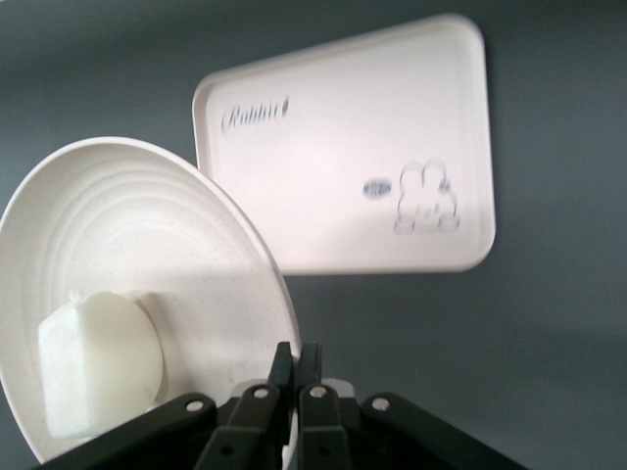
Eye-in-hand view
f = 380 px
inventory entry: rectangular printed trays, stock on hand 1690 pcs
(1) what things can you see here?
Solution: a round plate, a soft-looking white lump, a rectangular tray and a black gripper
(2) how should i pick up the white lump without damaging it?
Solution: grip it gently from the sides with light pressure, since it looks like it could be soft.
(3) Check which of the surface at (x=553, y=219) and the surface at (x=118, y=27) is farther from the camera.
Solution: surface at (x=118, y=27)
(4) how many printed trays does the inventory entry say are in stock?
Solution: the entry lists 1690 pcs in stock.
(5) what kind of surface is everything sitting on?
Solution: a plain dark grey surface
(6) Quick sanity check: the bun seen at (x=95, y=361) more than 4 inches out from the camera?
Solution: yes
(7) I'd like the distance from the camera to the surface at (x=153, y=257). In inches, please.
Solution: 7.4
